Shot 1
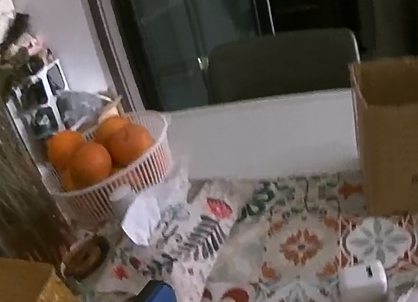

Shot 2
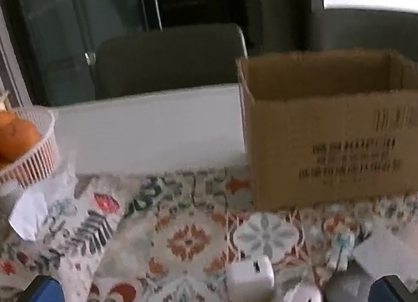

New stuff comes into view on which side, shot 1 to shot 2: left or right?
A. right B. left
A
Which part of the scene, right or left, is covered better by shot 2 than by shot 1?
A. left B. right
B
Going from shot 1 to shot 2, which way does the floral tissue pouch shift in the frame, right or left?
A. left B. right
A
